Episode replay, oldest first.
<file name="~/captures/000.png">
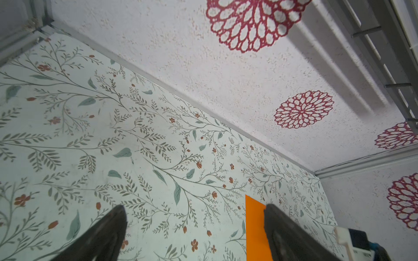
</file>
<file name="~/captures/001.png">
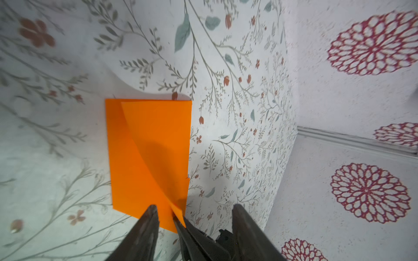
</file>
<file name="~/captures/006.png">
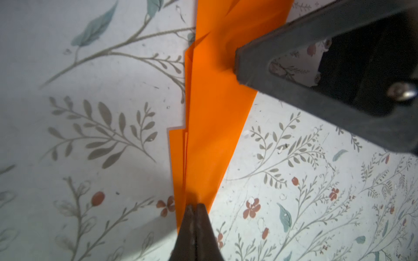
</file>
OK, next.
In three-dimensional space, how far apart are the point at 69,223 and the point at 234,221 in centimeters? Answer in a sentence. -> The estimated distance from the point at 234,221 to the point at 69,223 is 10.4 cm.
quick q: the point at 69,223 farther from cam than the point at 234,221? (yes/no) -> no
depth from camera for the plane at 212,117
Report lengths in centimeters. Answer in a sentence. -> The camera depth at the plane at 212,117 is 9.4 cm.
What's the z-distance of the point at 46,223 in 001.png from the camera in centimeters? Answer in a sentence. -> The distance between the camera and the point at 46,223 in 001.png comes out to 10.8 cm.
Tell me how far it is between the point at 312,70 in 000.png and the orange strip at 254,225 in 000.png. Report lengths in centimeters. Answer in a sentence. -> Taking depth into account, the point at 312,70 in 000.png and the orange strip at 254,225 in 000.png are 41.8 cm apart.
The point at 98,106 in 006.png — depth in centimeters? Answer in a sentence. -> The point at 98,106 in 006.png lies at roughly 7.5 cm from the camera.
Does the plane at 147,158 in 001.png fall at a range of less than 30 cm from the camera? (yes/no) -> yes
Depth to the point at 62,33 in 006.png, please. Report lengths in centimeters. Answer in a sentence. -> The point at 62,33 in 006.png is at a depth of 6.7 cm.
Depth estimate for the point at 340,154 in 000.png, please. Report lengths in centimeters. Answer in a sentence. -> The distance between the camera and the point at 340,154 in 000.png comes out to 66.1 cm.
